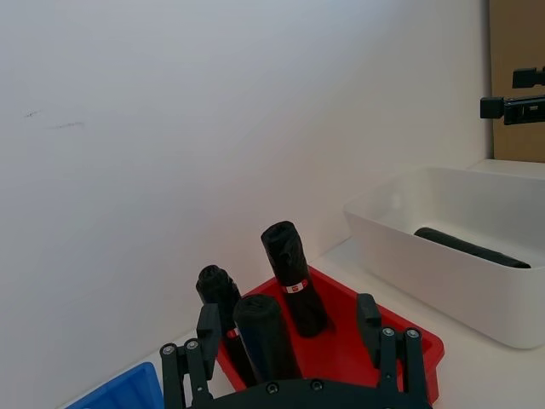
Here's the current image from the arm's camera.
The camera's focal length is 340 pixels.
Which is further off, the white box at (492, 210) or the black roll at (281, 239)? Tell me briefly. Looks like the white box.
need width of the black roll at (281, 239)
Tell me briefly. Around 3.8 cm, I'd say.
